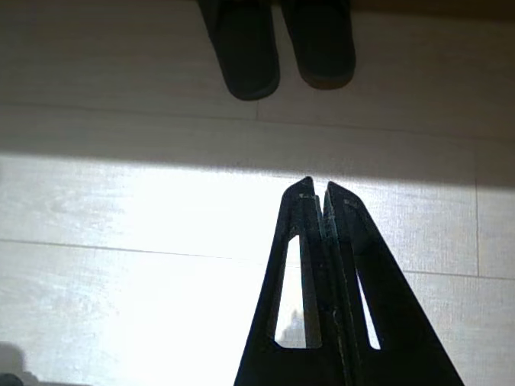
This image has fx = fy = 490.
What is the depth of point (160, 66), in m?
0.71
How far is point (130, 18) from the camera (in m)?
0.73
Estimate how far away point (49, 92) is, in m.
0.70
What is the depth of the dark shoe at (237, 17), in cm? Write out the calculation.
Actual size ≈ 9.6 cm
Edges: (206, 25), (270, 9)
Apparent size = √((270 - 206)² + (25 - 9)²) = 66 px
Distance from the camera = focal length × actual size / apparent size = 490 × 9.6 / 66 = 71.3 cm
